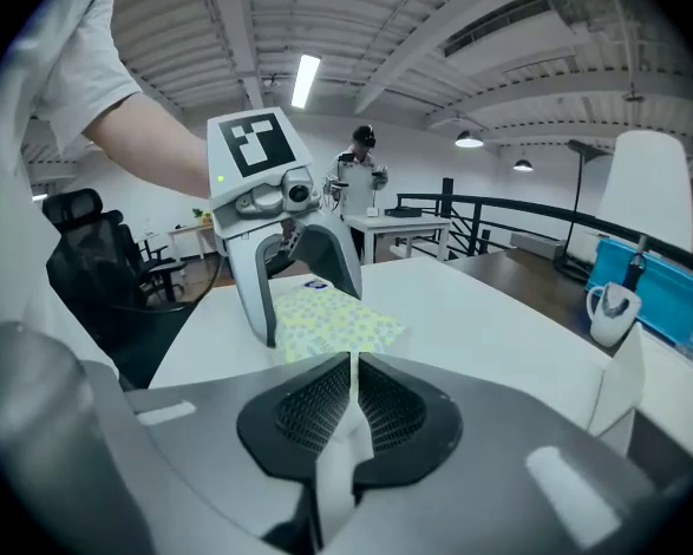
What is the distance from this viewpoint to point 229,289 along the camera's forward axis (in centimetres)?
36.7

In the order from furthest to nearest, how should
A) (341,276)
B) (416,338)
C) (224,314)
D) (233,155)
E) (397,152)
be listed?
(397,152), (224,314), (416,338), (341,276), (233,155)

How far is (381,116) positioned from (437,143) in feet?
4.579

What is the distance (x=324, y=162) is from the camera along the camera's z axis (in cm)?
293.7

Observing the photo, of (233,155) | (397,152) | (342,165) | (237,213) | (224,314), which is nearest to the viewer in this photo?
(233,155)

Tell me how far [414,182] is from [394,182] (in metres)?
0.478

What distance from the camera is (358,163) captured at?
1.354 meters

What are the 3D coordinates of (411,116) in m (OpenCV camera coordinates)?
(1.356, -3.380, 2.780)

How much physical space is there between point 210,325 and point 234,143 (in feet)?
0.926

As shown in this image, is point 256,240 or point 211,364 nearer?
point 256,240

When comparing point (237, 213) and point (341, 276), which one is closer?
point (237, 213)

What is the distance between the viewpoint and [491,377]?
15.7cm

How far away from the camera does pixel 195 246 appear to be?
2937mm

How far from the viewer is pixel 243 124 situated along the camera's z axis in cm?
10.6

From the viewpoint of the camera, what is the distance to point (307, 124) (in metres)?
2.583

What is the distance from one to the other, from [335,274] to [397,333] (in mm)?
92

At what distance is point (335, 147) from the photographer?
9.399ft

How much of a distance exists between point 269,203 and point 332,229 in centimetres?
6.6

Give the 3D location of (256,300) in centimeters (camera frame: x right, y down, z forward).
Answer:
(-7.0, 1.9, 13.2)

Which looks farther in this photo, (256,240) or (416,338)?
(416,338)

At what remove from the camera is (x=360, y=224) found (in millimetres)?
1233

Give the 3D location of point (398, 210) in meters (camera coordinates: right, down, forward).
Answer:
(0.441, -0.566, 1.414)

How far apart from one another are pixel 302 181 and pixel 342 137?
12.170ft
